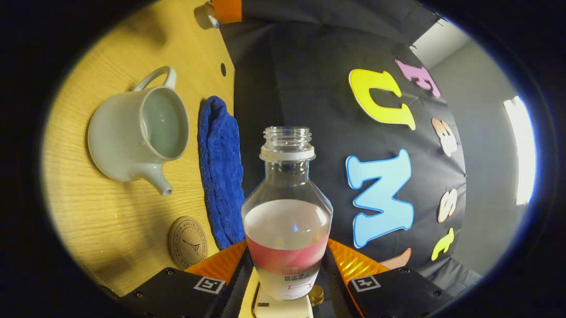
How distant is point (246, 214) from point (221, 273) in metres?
0.046

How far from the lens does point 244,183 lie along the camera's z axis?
0.462 m

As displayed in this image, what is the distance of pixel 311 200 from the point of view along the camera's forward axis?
8.7cm

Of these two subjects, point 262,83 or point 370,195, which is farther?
point 262,83

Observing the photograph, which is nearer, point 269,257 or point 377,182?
point 269,257

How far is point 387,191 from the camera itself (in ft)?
1.493

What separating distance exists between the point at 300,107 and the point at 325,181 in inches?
10.70

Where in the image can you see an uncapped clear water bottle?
(287,210)

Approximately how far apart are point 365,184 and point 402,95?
0.509 metres

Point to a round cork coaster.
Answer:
[188,241]

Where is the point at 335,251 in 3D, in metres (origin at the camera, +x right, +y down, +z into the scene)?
(0.038, 0.075, 0.097)

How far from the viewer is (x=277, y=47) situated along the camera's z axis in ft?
1.636

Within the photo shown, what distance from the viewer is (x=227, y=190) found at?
305 millimetres

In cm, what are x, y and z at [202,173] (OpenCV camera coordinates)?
(-14.0, 2.7, 26.0)

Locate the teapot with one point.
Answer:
(135, 133)

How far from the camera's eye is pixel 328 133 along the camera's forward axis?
482 millimetres

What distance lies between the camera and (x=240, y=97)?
0.513 m

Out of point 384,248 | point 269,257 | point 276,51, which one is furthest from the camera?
point 276,51

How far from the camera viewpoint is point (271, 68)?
20.90 inches
